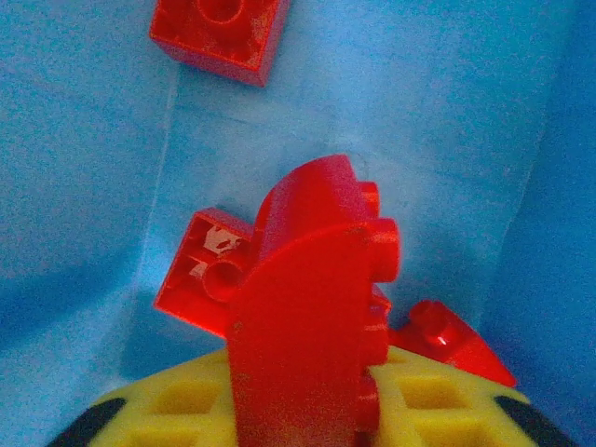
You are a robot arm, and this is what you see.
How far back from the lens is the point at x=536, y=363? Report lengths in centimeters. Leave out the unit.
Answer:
9.8
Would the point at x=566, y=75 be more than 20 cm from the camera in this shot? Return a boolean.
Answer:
False
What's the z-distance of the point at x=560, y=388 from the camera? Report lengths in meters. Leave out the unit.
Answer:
0.088
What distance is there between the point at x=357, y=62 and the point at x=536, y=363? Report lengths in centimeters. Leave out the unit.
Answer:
10.5
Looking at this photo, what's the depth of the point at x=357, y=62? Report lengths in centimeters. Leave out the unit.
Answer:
12.2
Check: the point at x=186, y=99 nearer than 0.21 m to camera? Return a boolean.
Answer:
True
